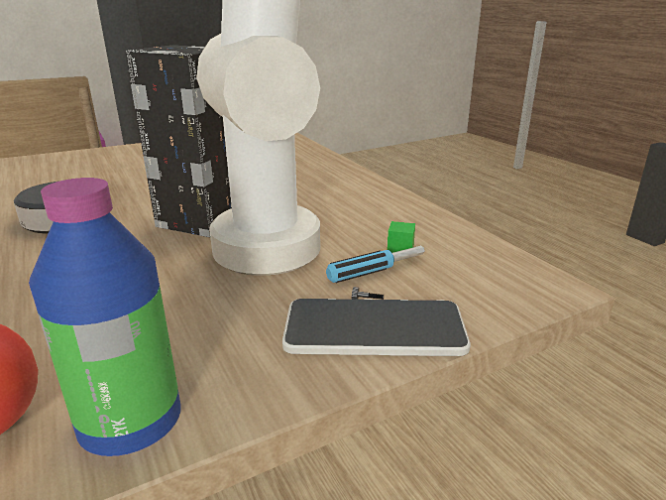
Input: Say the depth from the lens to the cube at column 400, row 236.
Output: Looks like 522 mm.
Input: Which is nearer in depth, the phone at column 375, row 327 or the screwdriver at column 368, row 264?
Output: Looks like the phone.
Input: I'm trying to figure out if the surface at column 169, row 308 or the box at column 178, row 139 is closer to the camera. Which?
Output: Closer: the surface at column 169, row 308
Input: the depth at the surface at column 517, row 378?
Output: About 1623 mm.
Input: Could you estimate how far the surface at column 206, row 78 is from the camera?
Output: About 455 mm from the camera.
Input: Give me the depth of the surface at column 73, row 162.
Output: Approximately 821 mm.
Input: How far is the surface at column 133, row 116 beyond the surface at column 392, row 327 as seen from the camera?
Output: The surface at column 133, row 116 sits 1185 mm further back.
